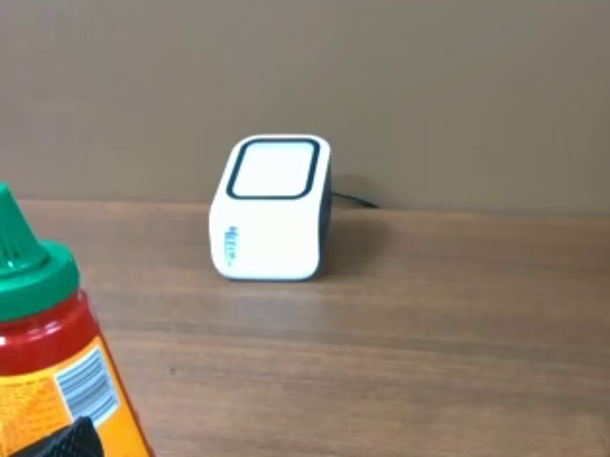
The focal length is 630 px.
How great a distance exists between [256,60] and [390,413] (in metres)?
0.374

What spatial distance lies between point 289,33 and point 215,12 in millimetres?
71

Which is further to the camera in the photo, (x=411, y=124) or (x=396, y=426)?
(x=411, y=124)

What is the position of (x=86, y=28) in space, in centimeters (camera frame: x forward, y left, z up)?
(64.4, 20.7, 19.4)

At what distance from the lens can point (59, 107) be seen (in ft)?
2.262

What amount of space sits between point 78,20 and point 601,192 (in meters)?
0.532

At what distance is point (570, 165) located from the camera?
0.571m

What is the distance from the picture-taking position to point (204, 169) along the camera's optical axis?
0.677m

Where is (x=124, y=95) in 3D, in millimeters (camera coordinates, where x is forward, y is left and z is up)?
(664, 176, 133)

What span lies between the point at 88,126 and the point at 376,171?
11.96 inches

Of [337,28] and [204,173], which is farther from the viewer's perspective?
[204,173]

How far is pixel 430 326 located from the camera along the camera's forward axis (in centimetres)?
44.6

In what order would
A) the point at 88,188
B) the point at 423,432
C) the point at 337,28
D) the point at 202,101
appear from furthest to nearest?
the point at 88,188
the point at 202,101
the point at 337,28
the point at 423,432

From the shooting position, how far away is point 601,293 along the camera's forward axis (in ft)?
1.512

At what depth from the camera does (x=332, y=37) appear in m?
0.583

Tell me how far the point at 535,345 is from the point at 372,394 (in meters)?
0.119

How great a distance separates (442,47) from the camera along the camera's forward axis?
21.97 inches

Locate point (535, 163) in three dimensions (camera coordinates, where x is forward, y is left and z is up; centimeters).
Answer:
(58.0, -22.2, 6.3)

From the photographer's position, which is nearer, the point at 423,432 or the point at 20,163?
the point at 423,432

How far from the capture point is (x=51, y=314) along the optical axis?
0.796ft

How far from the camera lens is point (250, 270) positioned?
20.69 inches

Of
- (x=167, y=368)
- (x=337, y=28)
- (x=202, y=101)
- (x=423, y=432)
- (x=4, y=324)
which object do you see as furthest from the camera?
(x=202, y=101)

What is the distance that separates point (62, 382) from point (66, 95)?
49.8 centimetres
